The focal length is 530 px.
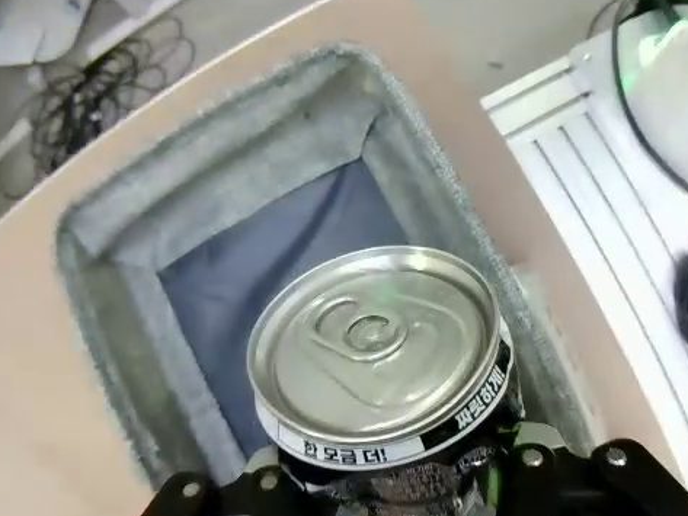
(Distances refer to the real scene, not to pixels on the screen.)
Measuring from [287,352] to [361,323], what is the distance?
0.018 meters

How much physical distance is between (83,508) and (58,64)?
59.46 inches

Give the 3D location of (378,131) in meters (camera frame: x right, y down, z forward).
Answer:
(0.022, -0.080, 0.329)

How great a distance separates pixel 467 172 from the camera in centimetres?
33.2

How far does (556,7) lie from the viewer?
1187mm

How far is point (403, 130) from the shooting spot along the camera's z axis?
0.321 metres

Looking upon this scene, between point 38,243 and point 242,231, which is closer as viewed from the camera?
point 242,231

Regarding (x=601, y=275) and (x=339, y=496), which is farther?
(x=601, y=275)

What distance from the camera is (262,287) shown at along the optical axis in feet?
1.107

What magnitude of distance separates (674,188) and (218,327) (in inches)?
15.89

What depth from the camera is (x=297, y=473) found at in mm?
106

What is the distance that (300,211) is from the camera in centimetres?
33.8

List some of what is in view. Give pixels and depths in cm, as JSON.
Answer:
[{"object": "black-and-silver drink can", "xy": [378, 361], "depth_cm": 10.8}]

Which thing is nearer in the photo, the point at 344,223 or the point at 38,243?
the point at 344,223

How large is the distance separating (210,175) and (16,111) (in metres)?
1.545

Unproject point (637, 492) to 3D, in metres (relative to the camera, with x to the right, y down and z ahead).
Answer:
(0.056, 0.045, 0.083)

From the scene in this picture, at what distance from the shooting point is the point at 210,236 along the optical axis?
34.6cm

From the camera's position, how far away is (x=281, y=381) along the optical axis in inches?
4.36
